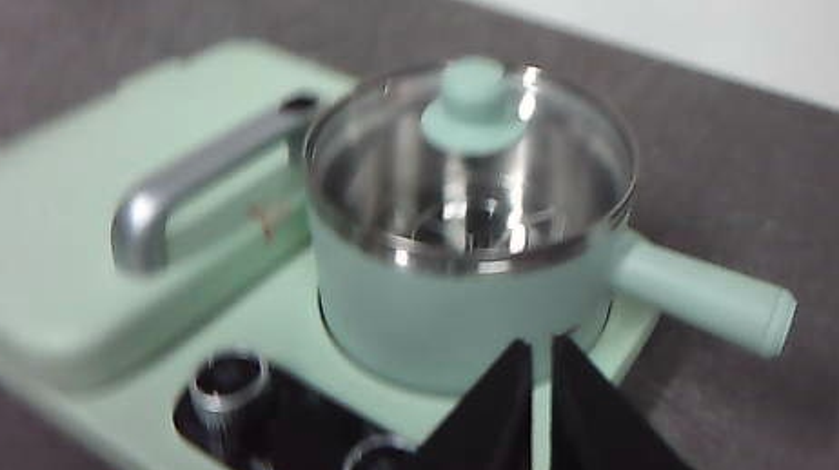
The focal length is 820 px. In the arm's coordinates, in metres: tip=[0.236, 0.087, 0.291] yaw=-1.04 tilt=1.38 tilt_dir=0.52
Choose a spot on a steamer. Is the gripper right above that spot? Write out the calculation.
Steamer: pixel (462, 289)
Spot straight below the gripper: below the picture
Offset right in the picture ≈ -0.026 m
Offset up in the picture ≈ 0.171 m
Picture right, in the arm's axes = (cos(yaw), sin(yaw)) = (cos(-1.04), sin(-1.04)) = (0.506, -0.862)
Picture up, in the arm's axes = (-sin(yaw), cos(yaw)) = (0.862, 0.506)
Move = offset right * picture right + offset up * picture up = -0.026 * (0.506, -0.862) + 0.171 * (0.862, 0.506) = (0.134, 0.109) m
Goal = tip + move = (0.236, 0.087) + (0.134, 0.109) = (0.370, 0.196) m
Length of the move = sqrt(0.134^2 + 0.109^2) = 0.173 m
Lined up (within 0.02 m)? 0.173 >= 0.02, so no
